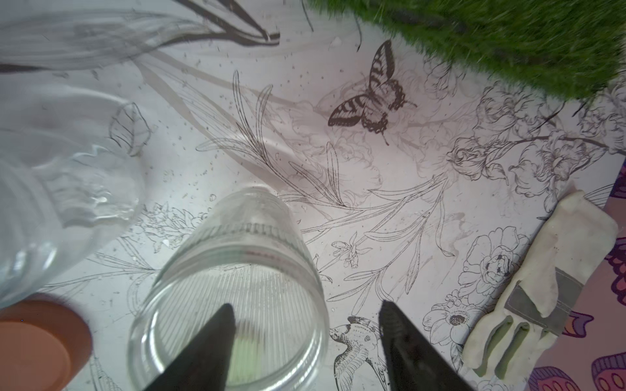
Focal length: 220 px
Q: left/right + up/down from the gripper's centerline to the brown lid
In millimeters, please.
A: 217 millimeters to the left, then 110 millimeters down
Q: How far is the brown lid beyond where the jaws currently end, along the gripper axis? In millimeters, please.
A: about 46 millimeters
